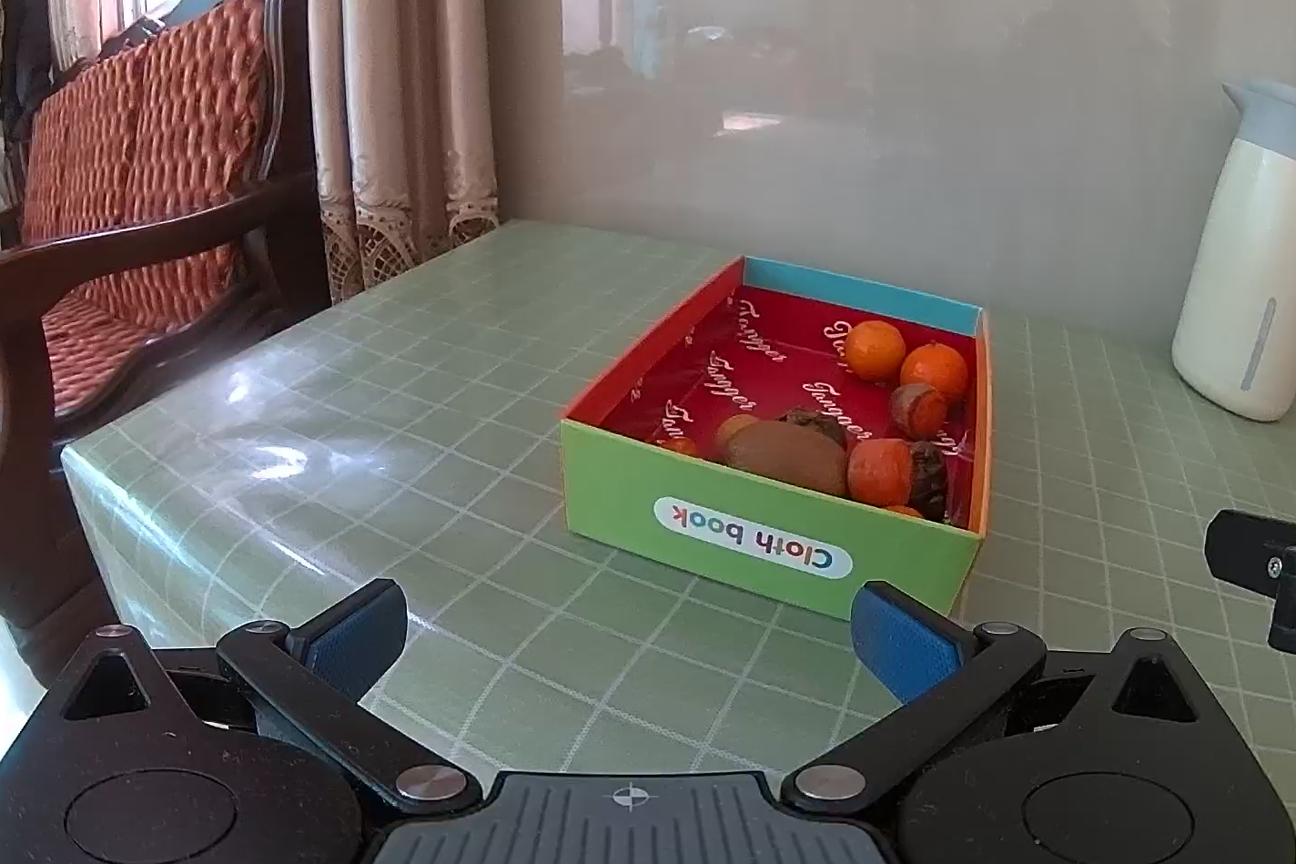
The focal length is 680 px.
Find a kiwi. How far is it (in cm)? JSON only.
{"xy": [785, 452], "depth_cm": 27.7}
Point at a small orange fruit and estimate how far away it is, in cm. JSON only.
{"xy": [876, 346], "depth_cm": 39.7}
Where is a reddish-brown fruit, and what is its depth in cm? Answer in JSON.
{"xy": [916, 407], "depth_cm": 34.6}
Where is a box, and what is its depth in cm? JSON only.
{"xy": [755, 341], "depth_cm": 46.4}
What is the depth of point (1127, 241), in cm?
48.6
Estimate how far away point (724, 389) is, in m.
0.407
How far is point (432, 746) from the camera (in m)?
0.200
